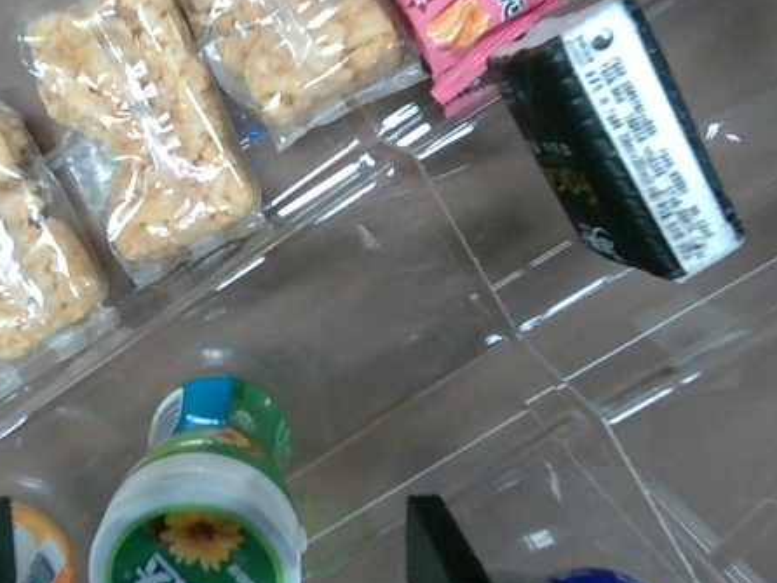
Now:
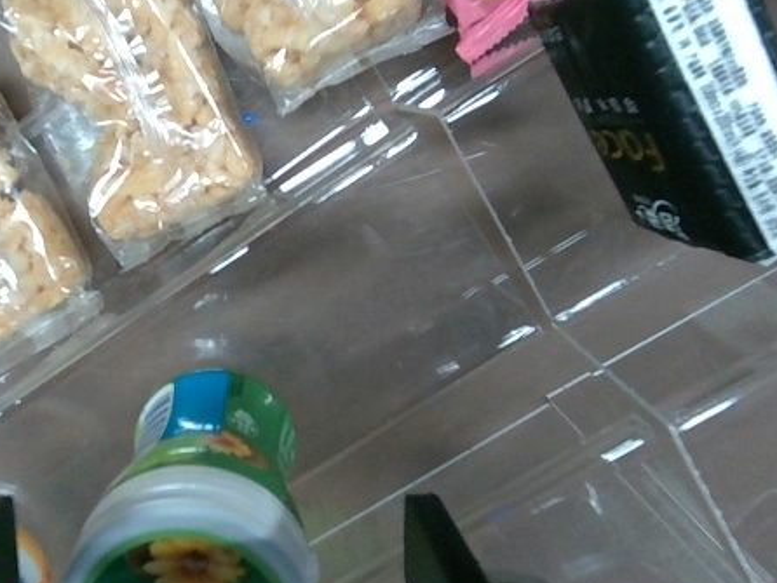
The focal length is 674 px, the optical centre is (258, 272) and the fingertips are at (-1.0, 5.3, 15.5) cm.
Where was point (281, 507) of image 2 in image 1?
[274, 487]
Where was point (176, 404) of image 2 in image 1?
[185, 405]
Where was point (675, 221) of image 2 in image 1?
[610, 245]
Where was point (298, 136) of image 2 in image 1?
[293, 168]
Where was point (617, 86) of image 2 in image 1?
[555, 133]
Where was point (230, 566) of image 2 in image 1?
[232, 534]
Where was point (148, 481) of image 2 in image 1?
[161, 466]
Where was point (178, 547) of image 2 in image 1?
[188, 518]
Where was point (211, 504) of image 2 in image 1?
[214, 484]
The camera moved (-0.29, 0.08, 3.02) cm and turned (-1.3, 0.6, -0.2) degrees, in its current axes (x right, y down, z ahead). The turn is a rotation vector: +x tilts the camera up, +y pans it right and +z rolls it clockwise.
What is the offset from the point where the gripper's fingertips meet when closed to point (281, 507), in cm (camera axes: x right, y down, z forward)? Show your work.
Same point in image 1: (274, 487)
Lens distortion: small
Corrected for the turn = (274, 487) rotated by (1.3, -0.6, 0.2) degrees = (266, 470)
Disparity in y = 470 − 507 = -37 px
Pixels from centre = 470 − 272 = 198 px
Depth = (focal length × move down − pixels from centre × move ahead) ÷ disparity = (674 × 0.08 − 198 × 3.02) ÷ (-37) = (53.92 − 597.96) ÷ (-37) = -544.04 ÷ (-37) = 14.7 cm
Right of the camera = (x − centre x) × depth ÷ focal length = (281 − 258) × 14.7 ÷ 674 = 0.5 cm
Down from the camera = (y − centre y) × depth ÷ focal length = (507 − 272) × 14.7 ÷ 674 = 5.1 cm
From the fingertips = (right, down, depth) − fingertips = (0.5, 5.1, 14.7) − (-1.0, 5.3, 15.5) = (1.5, -0.2, -0.8) cm
Between the fingers? yes
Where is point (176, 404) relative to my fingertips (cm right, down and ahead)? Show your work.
Same point in image 1: (185, 405)
Lens distortion: small
Corrected for the turn = (185, 405) rotated by (1.3, -0.6, 0.2) degrees = (178, 389)
Disparity in y = 389 − 404 = -15 px
Pixels from centre = 389 − 272 = 117 px
Depth = (focal length × move down − pixels from centre × move ahead) ÷ disparity = (674 × 0.08 − 117 × 3.02) ÷ (-15) = (53.92 − 353.34) ÷ (-15) = -299.42 ÷ (-15) = 20.0 cm
Right of the camera = (x − centre x) × depth ÷ focal length = (176 − 258) × 20.0 ÷ 674 = -2.4 cm
Down from the camera = (y − centre y) × depth ÷ focal length = (404 − 272) × 20.0 ÷ 674 = 3.9 cm
From the fingertips = (right, down, depth) − fingertips = (-2.4, 3.9, 20.0) − (-1.0, 5.3, 15.5) = (-1.4, -1.4, 4.5) cm
Between the fingers? no
